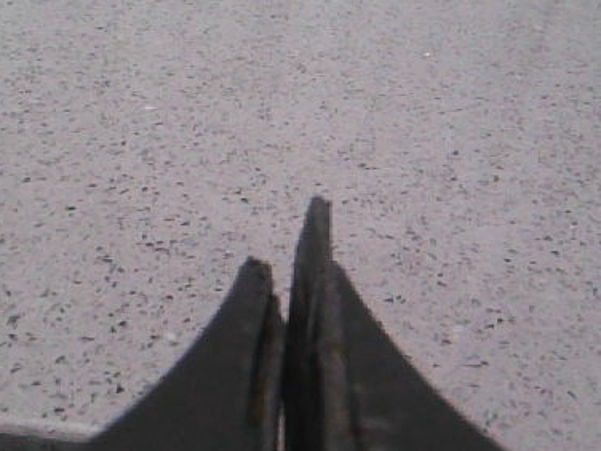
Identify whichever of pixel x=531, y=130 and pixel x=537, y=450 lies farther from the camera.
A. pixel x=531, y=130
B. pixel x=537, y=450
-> A. pixel x=531, y=130
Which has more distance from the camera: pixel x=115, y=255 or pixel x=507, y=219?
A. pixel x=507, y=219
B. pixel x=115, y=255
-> A. pixel x=507, y=219
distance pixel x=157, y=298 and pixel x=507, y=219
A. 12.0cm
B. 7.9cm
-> A. 12.0cm
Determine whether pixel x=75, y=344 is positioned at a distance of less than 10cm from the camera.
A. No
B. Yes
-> A. No
